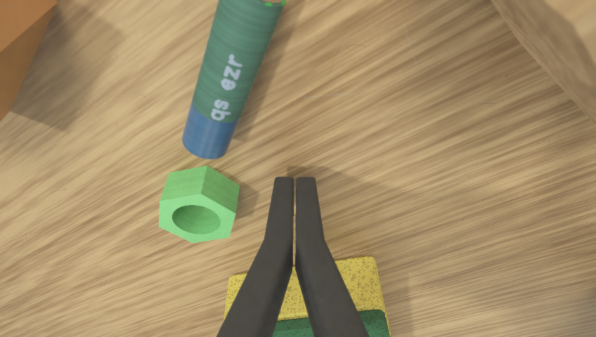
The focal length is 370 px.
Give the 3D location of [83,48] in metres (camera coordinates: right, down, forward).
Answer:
(-0.058, -0.033, 0.101)

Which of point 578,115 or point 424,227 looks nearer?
point 578,115

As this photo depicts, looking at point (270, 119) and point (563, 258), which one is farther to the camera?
point (563, 258)

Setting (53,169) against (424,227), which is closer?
(53,169)

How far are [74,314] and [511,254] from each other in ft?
0.779

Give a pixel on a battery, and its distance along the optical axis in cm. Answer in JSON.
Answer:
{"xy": [228, 73], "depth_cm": 9.1}

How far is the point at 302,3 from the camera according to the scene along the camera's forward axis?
0.093 meters

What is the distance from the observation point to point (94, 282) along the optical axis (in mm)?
191

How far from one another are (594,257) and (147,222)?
0.205 metres

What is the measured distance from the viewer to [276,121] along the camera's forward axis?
119 mm

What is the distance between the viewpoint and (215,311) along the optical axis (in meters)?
0.215

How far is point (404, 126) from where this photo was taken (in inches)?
4.77

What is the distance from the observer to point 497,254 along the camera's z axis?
0.575 feet

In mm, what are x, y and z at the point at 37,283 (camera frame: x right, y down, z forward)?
(-133, 59, 191)

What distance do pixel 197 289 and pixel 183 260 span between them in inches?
1.12

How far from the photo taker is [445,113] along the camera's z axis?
0.385ft

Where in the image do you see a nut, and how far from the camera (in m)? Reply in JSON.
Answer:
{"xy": [202, 193], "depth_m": 0.123}

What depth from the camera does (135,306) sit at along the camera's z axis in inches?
8.27

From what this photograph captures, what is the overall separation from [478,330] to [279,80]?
0.714 ft
